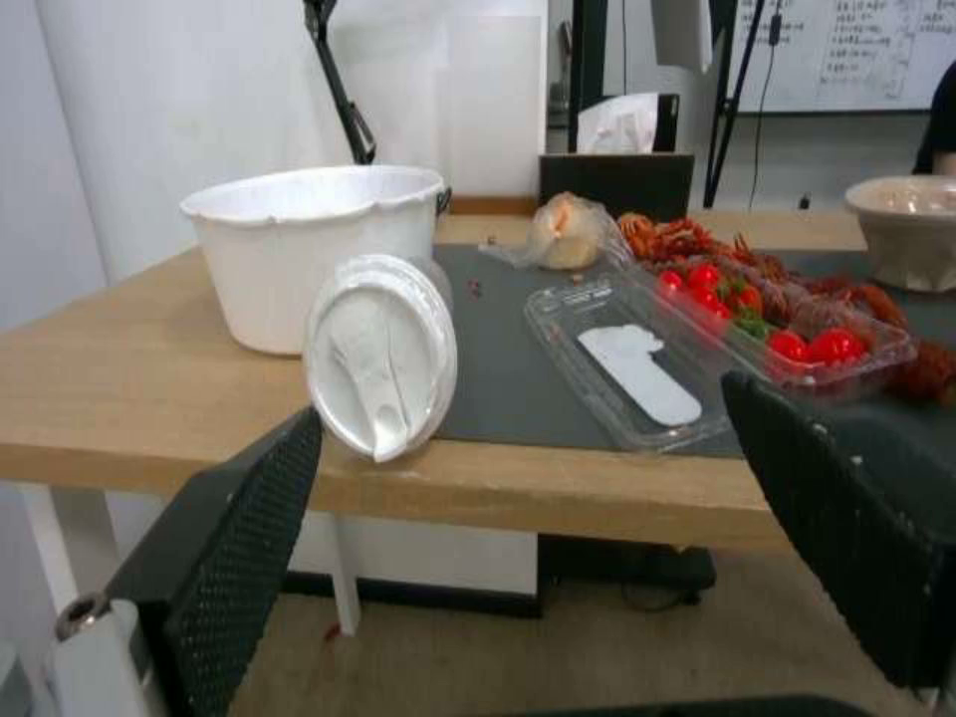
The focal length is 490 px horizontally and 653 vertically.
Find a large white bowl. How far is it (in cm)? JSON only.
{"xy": [274, 232], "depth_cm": 35.1}
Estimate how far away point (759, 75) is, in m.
2.333
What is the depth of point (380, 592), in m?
1.205
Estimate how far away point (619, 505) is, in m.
0.257
